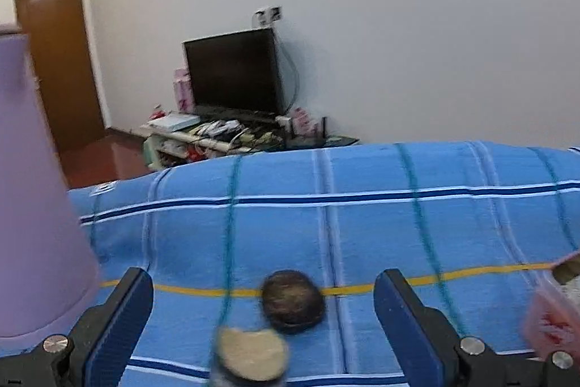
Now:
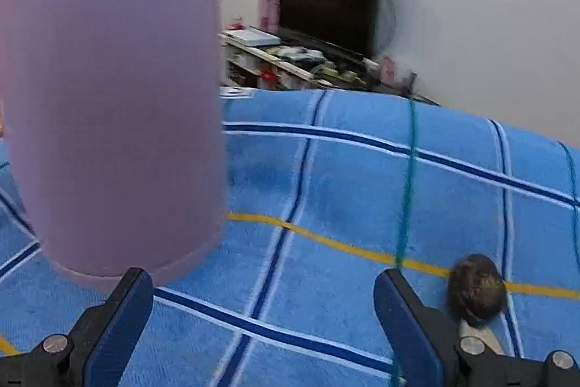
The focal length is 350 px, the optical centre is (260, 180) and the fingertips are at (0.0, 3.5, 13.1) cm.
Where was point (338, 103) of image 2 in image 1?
[174, 177]
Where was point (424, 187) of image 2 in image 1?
[247, 226]
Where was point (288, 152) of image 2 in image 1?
[139, 226]
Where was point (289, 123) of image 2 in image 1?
[136, 204]
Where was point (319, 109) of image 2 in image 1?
[159, 186]
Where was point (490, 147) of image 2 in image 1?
[309, 174]
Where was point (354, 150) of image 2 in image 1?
[185, 212]
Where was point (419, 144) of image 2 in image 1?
[239, 192]
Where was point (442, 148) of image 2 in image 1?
[260, 189]
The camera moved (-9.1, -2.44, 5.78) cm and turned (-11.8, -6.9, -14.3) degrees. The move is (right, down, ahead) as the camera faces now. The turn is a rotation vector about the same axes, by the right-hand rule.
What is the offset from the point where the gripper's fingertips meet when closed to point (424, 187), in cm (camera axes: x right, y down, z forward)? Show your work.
In image 1: (247, 226)
Lens distortion: too large to triangulate
Depth by eye ~ 21.5 cm
Right of the camera ~ 10.9 cm
Down from the camera ~ 0.5 cm
From the fingertips = (right, down, depth) - fingertips = (10.9, 0.5, 21.5) - (0.0, 3.5, 13.1) = (10.9, -3.0, 8.4) cm
Between the fingers? no
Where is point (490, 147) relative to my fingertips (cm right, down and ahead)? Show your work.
In image 1: (309, 174)
Lens distortion: too large to triangulate
Depth by eye ~ 22.3 cm
Right of the camera ~ 17.5 cm
Down from the camera ~ -2.5 cm
From the fingertips = (right, down, depth) - fingertips = (17.5, -2.5, 22.3) - (0.0, 3.5, 13.1) = (17.5, -6.0, 9.2) cm
Between the fingers? no
